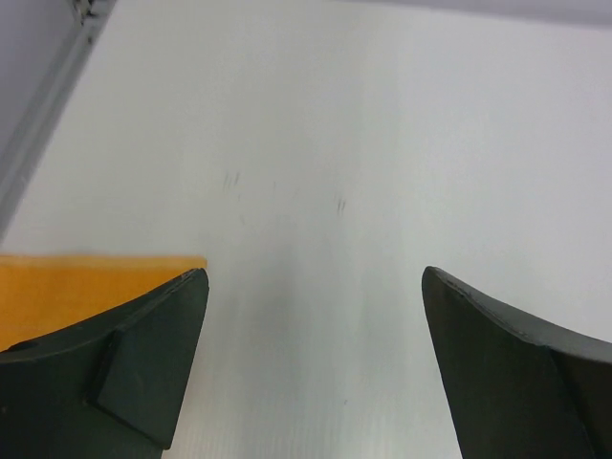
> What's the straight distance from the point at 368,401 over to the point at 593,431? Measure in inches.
7.3
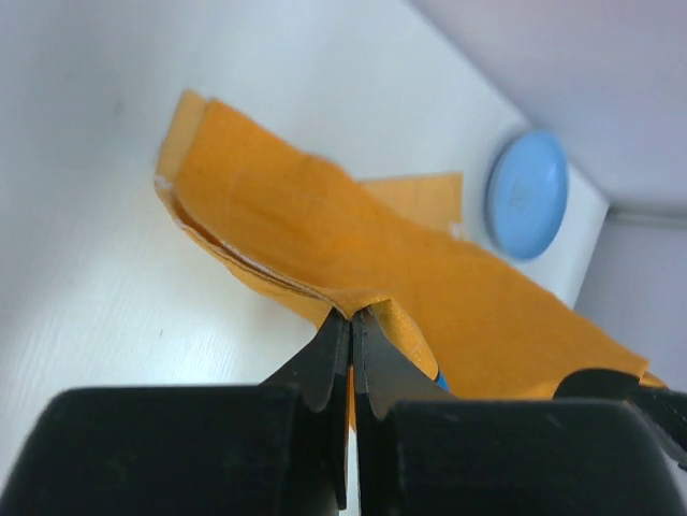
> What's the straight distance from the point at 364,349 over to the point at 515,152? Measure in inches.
23.9
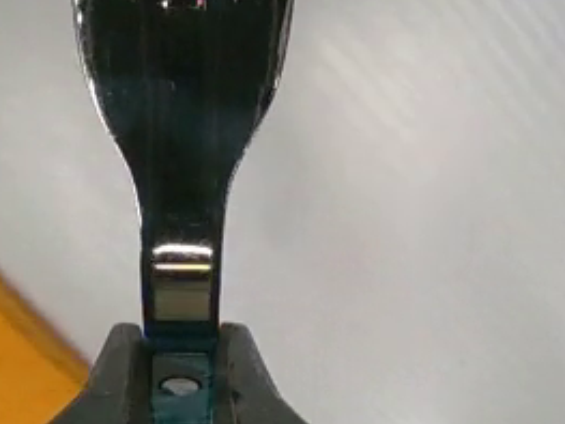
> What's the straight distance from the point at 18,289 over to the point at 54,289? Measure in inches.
0.5
